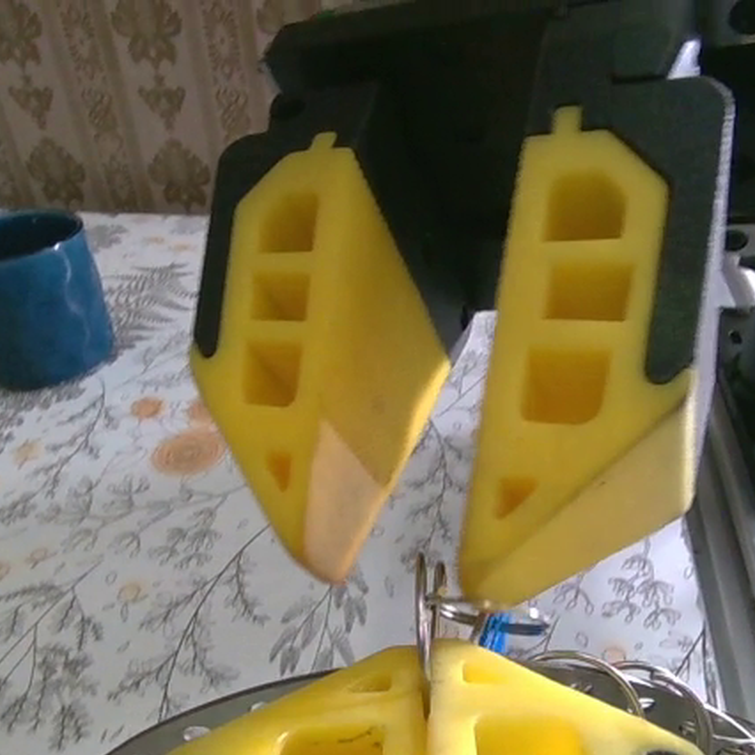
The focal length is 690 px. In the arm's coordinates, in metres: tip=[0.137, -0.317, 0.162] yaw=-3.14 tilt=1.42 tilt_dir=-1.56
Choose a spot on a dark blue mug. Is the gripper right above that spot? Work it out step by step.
Dark blue mug: pixel (16, 282)
Where the gripper would land: below the image
Error right in the image ~ -0.226 m
Error up in the image ~ 0.298 m
Image right, in the arm's axes = (cos(yaw), sin(yaw)) = (cos(-3.14), sin(-3.14)) = (-1.000, -0.002)
Image up, in the arm's axes = (-sin(yaw), cos(yaw)) = (0.002, -1.000)
Move = error right * image right + error up * image up = -0.226 * (-1.000, -0.002) + 0.298 * (0.002, -1.000) = (0.227, -0.298) m
Goal = tip + move = (0.137, -0.317) + (0.227, -0.298) = (0.364, -0.615) m
Distance to move = sqrt(0.227**2 + (-0.298)**2) = 0.375 m
Lined up (within 0.02 m)? 0.375 >= 0.02, so no
